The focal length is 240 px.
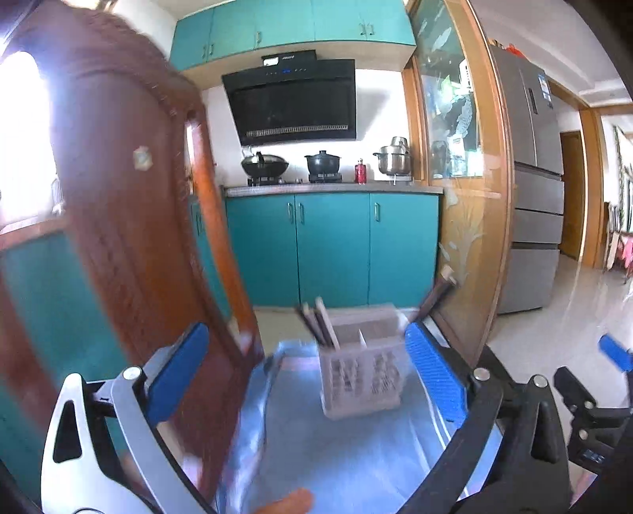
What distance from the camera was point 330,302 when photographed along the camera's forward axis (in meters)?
1.483

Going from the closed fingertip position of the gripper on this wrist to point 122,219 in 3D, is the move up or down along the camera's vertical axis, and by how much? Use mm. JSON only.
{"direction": "up", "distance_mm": 66}

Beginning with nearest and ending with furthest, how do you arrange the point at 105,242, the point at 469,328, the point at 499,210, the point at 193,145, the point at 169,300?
1. the point at 105,242
2. the point at 169,300
3. the point at 193,145
4. the point at 499,210
5. the point at 469,328

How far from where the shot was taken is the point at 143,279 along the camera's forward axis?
0.190 metres

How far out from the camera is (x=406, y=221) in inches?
50.82

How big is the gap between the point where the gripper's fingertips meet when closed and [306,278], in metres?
1.329

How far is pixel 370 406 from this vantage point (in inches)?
13.38

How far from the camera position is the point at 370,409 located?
338 millimetres

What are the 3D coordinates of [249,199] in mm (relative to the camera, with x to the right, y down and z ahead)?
(-333, -321, 1366)

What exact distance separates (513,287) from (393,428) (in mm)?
1454

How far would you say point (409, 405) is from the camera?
0.330 metres

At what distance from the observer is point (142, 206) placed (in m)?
0.203

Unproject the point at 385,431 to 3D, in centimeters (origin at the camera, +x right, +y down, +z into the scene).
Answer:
(12.2, 27.5, 29.0)

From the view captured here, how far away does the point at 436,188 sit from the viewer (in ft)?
3.976

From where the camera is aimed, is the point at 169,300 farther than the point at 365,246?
No

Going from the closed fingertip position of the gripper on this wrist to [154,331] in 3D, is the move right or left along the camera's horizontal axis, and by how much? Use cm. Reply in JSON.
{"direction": "left", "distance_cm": 14.3}

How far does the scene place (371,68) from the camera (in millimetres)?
1468

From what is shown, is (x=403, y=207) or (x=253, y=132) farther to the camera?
(x=253, y=132)

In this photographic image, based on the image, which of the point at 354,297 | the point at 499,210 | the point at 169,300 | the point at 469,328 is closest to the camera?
the point at 169,300

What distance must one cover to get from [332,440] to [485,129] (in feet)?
3.721

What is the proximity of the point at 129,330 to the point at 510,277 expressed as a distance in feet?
5.621

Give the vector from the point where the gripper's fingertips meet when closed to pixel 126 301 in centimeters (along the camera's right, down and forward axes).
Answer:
(-15.2, 0.4, 3.1)

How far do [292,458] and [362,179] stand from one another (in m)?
1.692

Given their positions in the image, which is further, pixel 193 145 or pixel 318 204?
pixel 318 204

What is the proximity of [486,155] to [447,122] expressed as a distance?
18.05 inches

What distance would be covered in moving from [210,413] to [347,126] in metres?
1.785

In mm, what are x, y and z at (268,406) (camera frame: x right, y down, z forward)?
(-66, 259, 354)
